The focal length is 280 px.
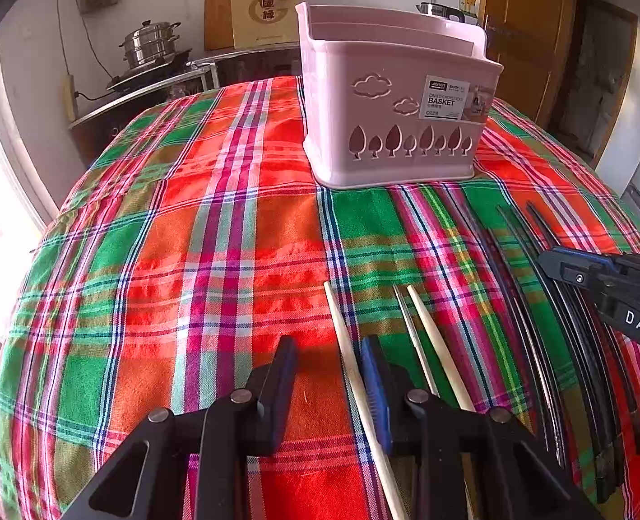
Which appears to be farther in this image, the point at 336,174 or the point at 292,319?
the point at 336,174

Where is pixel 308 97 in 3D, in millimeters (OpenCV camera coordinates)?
(-10, -132, 198)

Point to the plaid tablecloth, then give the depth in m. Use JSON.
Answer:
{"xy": [198, 248], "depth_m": 0.163}

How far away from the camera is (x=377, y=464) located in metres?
0.089

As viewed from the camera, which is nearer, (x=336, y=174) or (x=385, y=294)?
(x=385, y=294)

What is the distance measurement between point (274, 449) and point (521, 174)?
1.001 ft

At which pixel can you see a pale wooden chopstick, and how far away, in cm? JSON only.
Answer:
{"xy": [348, 349], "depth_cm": 12.4}

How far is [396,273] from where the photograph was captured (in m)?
0.150

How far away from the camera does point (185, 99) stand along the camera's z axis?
40.7cm

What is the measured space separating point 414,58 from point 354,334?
16.7 centimetres

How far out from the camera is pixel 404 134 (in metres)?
0.178

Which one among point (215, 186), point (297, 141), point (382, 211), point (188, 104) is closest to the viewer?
point (382, 211)

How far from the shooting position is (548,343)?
0.377ft

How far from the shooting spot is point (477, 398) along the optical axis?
10.3 centimetres

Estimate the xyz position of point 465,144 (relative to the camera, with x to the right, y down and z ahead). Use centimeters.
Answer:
(11.9, -9.7, 19.3)

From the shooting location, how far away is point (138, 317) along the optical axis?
0.439ft

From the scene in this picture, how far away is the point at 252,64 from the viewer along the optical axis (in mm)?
1079

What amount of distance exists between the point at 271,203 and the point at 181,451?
0.158 m

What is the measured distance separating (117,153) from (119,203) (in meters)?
0.155
